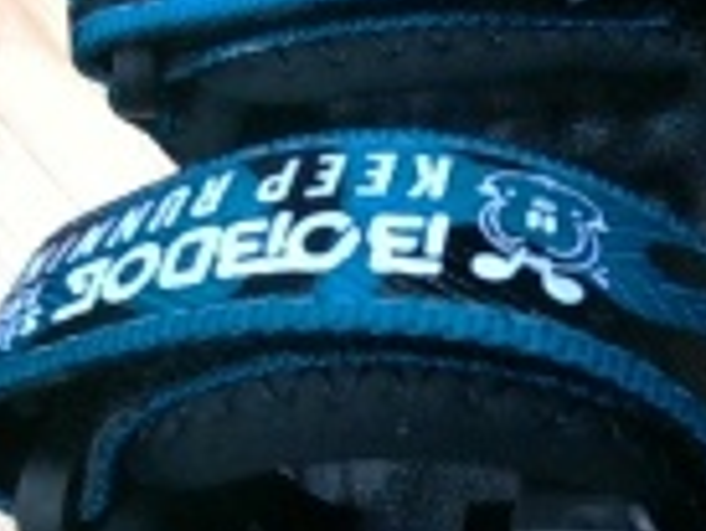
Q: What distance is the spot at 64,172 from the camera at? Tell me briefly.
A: The spot at 64,172 is at a depth of 0.328 metres.
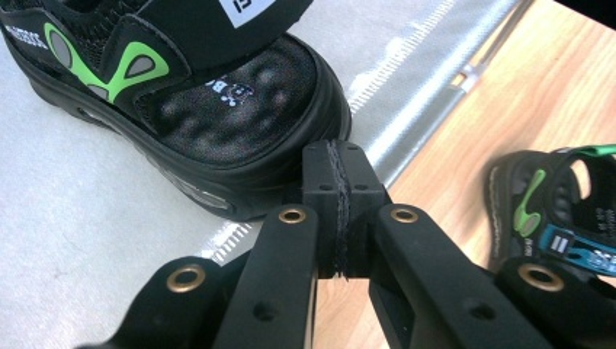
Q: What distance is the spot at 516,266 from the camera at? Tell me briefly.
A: The spot at 516,266 is at a depth of 0.062 metres.
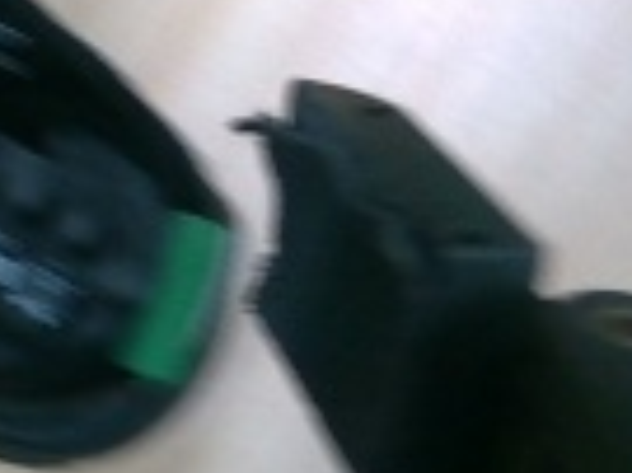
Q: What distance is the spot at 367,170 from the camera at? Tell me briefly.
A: The spot at 367,170 is at a depth of 0.096 metres.
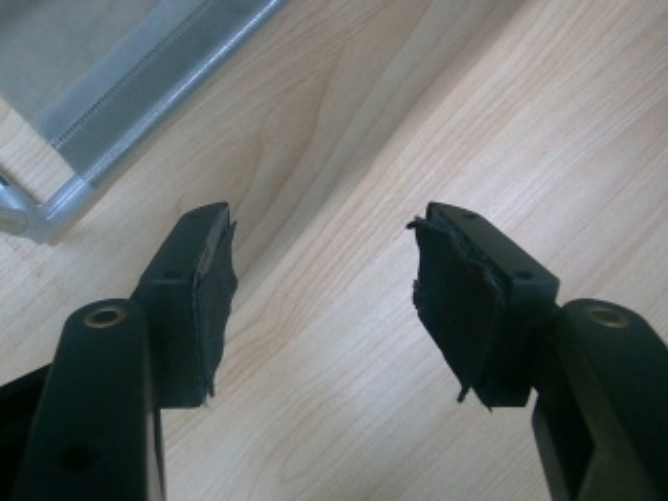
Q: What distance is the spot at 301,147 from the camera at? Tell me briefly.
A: The spot at 301,147 is at a depth of 0.219 metres.
